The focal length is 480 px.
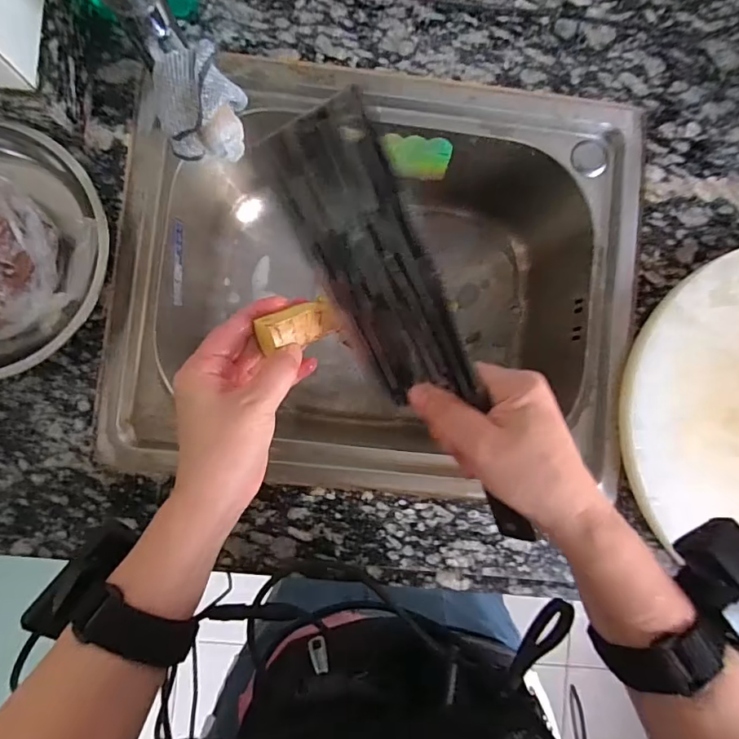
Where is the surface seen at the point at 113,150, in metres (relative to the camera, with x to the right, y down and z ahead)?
(-0.252, -0.216, 0.476)

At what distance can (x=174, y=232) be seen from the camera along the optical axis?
507 millimetres

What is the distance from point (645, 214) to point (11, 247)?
601 mm

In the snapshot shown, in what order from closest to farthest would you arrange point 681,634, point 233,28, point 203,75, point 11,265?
point 681,634
point 203,75
point 11,265
point 233,28

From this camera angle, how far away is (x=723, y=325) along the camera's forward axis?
1.542 ft

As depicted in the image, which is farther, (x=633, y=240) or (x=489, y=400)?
(x=633, y=240)

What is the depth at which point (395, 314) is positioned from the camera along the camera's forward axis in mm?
276

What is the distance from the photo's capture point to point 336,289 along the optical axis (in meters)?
0.287

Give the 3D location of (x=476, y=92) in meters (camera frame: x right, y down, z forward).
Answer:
(0.110, -0.285, 0.496)

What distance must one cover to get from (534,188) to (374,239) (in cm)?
37.5

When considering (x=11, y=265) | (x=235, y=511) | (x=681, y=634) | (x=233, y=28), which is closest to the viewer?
(x=681, y=634)

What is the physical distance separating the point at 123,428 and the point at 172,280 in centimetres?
16.1

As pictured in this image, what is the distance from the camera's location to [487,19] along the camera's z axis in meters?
0.501

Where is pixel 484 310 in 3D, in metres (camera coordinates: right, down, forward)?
(0.158, -0.081, 0.664)

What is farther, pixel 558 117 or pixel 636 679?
pixel 558 117

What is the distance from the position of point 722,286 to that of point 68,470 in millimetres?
646

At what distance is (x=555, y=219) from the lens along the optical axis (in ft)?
1.806

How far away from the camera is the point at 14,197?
0.415m

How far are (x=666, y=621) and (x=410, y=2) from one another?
57.5 cm

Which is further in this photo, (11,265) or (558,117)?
(558,117)

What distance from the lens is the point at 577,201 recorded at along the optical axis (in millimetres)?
520

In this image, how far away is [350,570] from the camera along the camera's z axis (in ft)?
1.493

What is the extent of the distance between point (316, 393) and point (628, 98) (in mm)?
480
